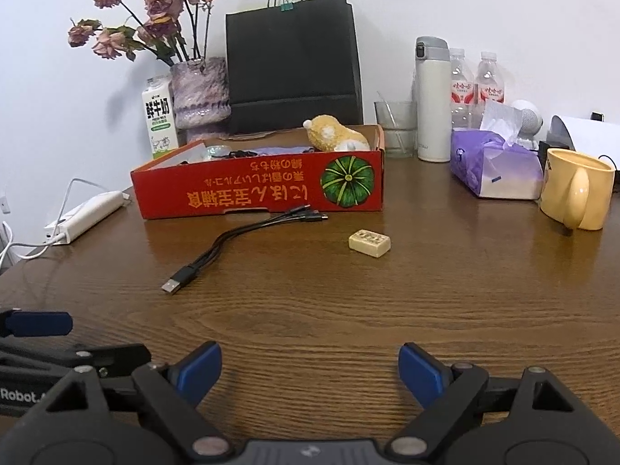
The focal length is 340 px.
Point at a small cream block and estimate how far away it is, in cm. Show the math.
Position in the image: (370, 243)
Edge pixels: (349, 237), (390, 249)
Size in pixels = √((390 - 349)² + (249 - 237)²) = 43 px
True size ≈ 3.7 cm
Depth = focal length × true size / size in pixels = 340 × 3.7 / 43 = 29.3 cm
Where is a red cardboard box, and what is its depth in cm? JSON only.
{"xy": [261, 190], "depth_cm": 37.3}
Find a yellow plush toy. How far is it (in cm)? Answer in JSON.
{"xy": [333, 134], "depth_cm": 47.7}
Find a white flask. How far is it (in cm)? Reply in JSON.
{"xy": [433, 99], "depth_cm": 49.9}
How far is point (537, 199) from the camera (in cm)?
37.3
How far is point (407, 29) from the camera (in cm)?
54.1
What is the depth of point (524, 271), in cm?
24.2
